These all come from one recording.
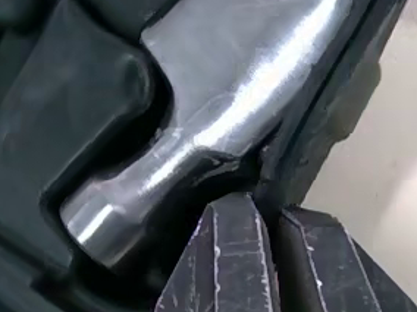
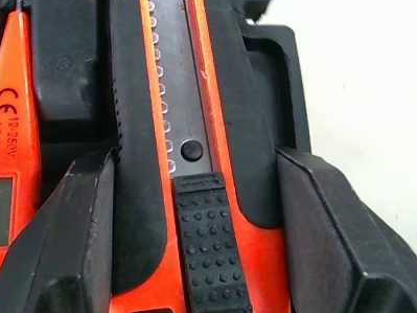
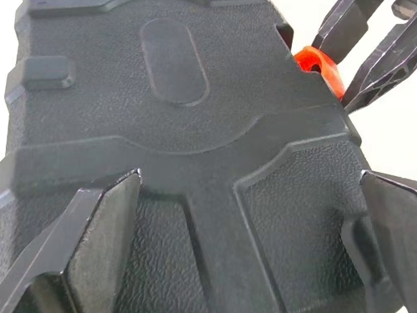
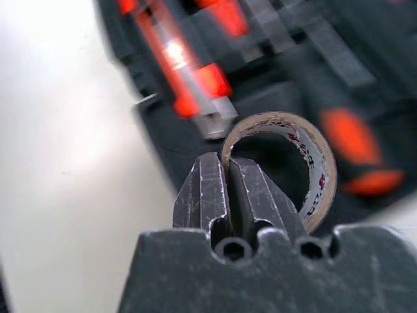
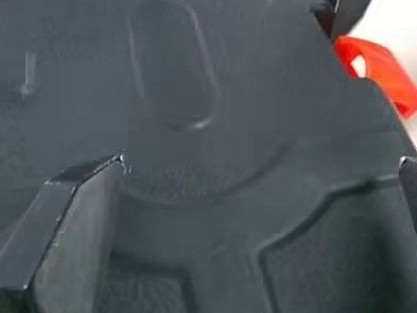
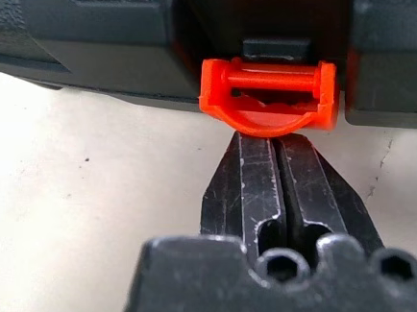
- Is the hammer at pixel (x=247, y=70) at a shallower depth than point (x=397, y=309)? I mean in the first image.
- nope
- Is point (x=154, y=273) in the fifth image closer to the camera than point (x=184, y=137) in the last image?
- yep
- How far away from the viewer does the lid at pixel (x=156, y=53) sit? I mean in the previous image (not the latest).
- approximately 141 mm
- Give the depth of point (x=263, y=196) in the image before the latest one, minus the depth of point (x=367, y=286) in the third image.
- 26 mm
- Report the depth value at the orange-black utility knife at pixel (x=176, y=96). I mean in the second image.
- approximately 109 mm
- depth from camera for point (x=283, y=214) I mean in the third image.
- approximately 105 mm
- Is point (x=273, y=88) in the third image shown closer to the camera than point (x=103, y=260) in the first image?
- nope
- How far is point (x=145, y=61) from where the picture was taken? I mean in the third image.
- approximately 141 mm
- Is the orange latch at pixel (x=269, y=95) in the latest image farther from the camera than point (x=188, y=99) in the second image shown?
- nope
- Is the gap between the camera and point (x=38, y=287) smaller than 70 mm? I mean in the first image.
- nope
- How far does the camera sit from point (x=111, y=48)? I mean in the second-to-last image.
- approximately 139 mm
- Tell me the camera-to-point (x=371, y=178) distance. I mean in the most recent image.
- approximately 98 mm
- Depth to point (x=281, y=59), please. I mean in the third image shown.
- approximately 150 mm
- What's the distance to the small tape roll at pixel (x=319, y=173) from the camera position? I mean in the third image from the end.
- approximately 105 mm
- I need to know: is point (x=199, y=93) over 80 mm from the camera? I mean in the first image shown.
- yep
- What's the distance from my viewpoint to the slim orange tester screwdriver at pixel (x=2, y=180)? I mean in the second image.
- approximately 90 mm
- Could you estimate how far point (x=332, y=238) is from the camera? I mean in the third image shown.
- approximately 99 mm
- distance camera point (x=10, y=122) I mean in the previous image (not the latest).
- approximately 115 mm
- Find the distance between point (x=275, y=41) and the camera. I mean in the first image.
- approximately 108 mm
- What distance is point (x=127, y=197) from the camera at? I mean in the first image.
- approximately 114 mm
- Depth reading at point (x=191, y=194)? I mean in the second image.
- approximately 94 mm
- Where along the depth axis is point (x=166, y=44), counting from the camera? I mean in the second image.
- approximately 114 mm
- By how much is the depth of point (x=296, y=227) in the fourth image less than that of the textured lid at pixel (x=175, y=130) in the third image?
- 59 mm
